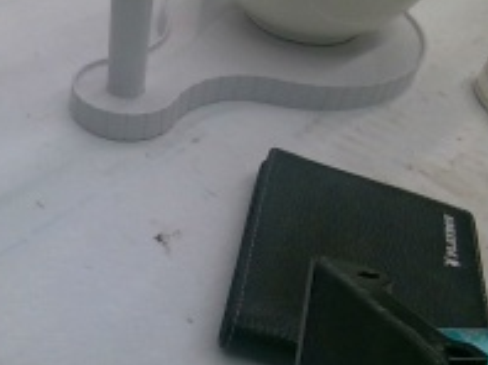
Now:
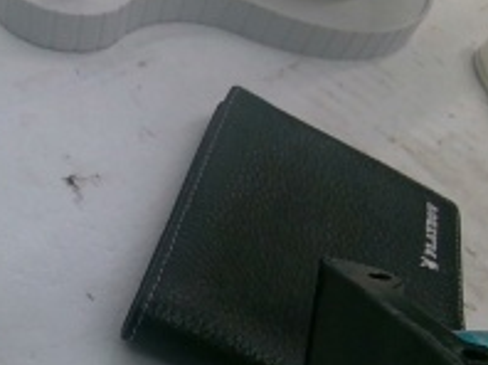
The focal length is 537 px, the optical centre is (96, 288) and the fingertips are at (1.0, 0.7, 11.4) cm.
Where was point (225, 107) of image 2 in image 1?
[267, 165]
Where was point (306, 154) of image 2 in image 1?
[337, 191]
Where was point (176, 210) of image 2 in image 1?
[243, 249]
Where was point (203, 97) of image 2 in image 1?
[248, 158]
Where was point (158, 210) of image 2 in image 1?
[229, 251]
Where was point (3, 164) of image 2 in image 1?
[108, 232]
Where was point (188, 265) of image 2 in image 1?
[260, 286]
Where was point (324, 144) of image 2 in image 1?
[350, 181]
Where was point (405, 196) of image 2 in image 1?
[424, 212]
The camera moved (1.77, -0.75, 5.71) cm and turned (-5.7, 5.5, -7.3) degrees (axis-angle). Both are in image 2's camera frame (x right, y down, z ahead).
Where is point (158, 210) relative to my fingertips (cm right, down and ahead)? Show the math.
In image 1: (229, 251)
Lens distortion: small
Without the rotation = (229, 251) rotated by (5.7, -5.5, 7.3) degrees = (184, 212)
Disparity in x = 184 - 158 = 26 px
Pixels from centre = 184 - 96 = 88 px
Depth = (focal length * move right - pixels from centre * move ahead) / disparity = (537 * 1.77 - 88 * 5.71) / 26 = (950.49 - 502.48) / 26 = 448.01 / 26 = 17.2 cm
Right of the camera = (x - centre x) * depth / focal length = (158 - 96) * 17.2 / 537 = 2.0 cm
Down from the camera = (y - centre y) * depth / focal length = (210 - 288) * 17.2 / 537 = -2.5 cm
Offset = (right, down, depth) - fingertips = (2.0, -2.5, 17.2) - (1.0, 0.7, 11.4) = (1.0, -3.2, 5.8) cm
Would closing now pinch that exact spot? no
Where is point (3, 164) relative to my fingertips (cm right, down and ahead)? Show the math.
In image 1: (108, 232)
Lens distortion: small
Without the rotation = (108, 232) rotated by (5.7, -5.5, 7.3) degrees = (67, 176)
Disparity in x = 67 - 3 = 64 px
Pixels from centre = 67 - 96 = -29 px
Depth = (focal length * move right - pixels from centre * move ahead) / disparity = (537 * 1.77 - (-29) * 5.71) / 64 = (950.49 - (-165.59)) / 64 = 1116.08 / 64 = 17.4 cm
Right of the camera = (x - centre x) * depth / focal length = (3 - 96) * 17.4 / 537 = -3.0 cm
Down from the camera = (y - centre y) * depth / focal length = (164 - 288) * 17.4 / 537 = -4.0 cm
Offset = (right, down, depth) - fingertips = (-3.0, -4.0, 17.4) - (1.0, 0.7, 11.4) = (-4.0, -4.7, 6.0) cm
Would closing now pinch that exact spot? no
